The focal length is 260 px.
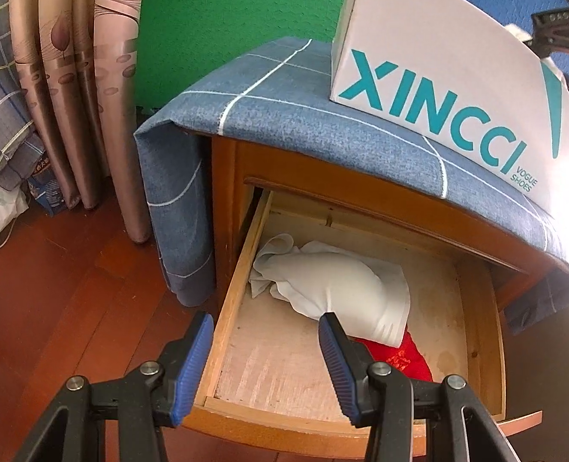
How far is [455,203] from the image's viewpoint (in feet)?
0.418

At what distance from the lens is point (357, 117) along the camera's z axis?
143 mm

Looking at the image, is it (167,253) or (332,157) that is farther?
(167,253)

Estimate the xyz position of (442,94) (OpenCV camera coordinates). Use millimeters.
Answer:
(109, -94, 138)

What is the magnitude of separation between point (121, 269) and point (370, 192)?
57.3 cm

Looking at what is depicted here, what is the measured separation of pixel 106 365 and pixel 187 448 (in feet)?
0.757

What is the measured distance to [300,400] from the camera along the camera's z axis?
0.231 metres

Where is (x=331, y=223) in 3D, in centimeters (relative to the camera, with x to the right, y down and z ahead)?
(6.9, -1.2, 38.3)

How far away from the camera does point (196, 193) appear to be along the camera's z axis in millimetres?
223

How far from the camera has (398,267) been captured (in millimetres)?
312

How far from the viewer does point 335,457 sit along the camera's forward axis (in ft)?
0.357

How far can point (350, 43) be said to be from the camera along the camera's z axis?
0.130 metres

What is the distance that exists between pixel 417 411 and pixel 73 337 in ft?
2.058

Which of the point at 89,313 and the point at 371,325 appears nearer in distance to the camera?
the point at 371,325

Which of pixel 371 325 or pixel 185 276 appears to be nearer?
pixel 371 325

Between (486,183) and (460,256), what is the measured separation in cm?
30.4

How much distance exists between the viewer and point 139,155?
139mm

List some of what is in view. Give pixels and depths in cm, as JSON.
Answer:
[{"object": "wooden drawer", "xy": [233, 294], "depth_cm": 22.8}, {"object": "wooden floor", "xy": [55, 294], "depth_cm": 44.4}, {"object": "blue checked cloth", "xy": [291, 100], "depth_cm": 14.3}, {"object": "crumpled white garment", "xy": [338, 289], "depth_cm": 24.0}, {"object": "shoe box", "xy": [441, 91], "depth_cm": 13.7}]
